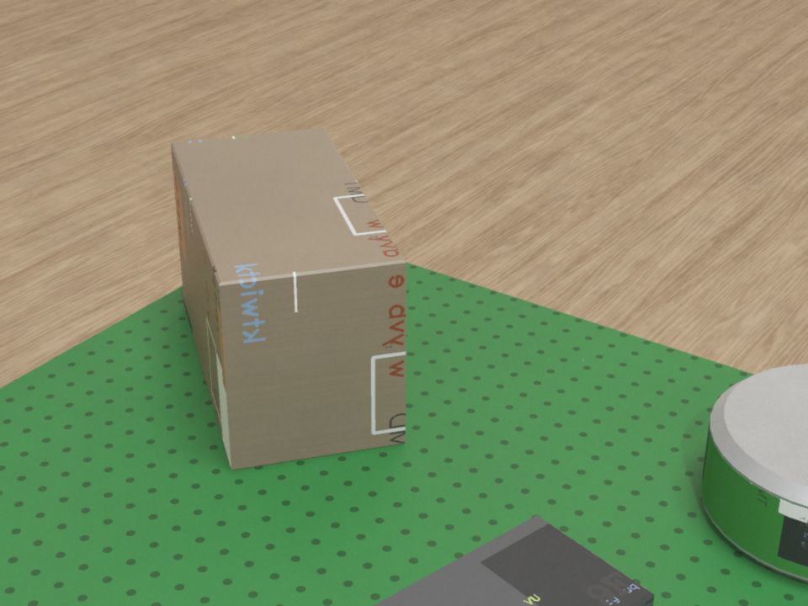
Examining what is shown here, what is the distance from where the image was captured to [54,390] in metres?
0.52

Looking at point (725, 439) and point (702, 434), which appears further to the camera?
point (702, 434)

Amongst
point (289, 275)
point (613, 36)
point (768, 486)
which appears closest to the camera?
point (768, 486)

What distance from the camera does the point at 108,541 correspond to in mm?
446

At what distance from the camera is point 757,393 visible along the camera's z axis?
0.46 m

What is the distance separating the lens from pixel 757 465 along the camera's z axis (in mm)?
425

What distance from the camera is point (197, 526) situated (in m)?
0.45

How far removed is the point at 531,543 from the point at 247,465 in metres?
0.13

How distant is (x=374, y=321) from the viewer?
1.529 feet

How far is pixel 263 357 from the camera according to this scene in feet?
1.51

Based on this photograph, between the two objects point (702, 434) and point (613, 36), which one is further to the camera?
point (613, 36)

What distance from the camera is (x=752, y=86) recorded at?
8.692 ft

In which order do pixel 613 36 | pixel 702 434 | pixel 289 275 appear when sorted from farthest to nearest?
pixel 613 36
pixel 702 434
pixel 289 275

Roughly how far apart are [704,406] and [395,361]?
124mm

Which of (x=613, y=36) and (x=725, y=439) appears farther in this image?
(x=613, y=36)

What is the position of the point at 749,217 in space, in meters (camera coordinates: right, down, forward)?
(0.535, -0.132, 2.135)

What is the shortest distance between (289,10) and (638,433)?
2.67 meters

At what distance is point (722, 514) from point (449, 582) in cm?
11.7

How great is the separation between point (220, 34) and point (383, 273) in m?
2.54

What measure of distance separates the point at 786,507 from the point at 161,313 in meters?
0.28

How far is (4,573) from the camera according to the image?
432 mm

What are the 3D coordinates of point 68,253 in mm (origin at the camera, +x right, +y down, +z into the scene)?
(-490, -72, 2017)

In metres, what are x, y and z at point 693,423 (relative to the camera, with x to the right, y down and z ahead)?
(0.106, 0.044, 0.507)
